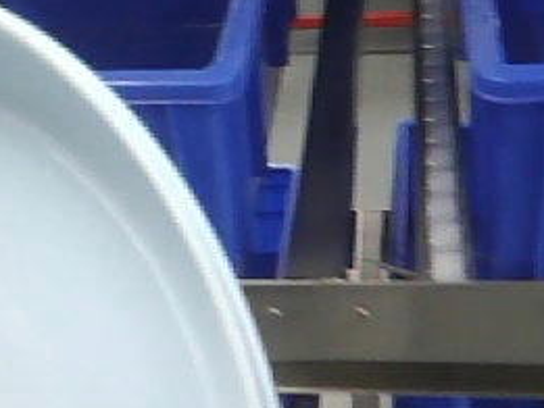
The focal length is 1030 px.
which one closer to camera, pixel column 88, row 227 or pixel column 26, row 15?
That would be pixel column 88, row 227.

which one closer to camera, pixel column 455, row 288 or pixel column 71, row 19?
That would be pixel column 455, row 288.

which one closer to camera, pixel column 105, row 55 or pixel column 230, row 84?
That would be pixel column 230, row 84.

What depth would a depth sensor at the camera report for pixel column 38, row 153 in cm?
I'd say 15.9cm.

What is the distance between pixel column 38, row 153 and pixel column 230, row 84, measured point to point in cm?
About 44.9cm.

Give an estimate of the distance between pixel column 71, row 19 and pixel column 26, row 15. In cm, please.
4.9cm or so.

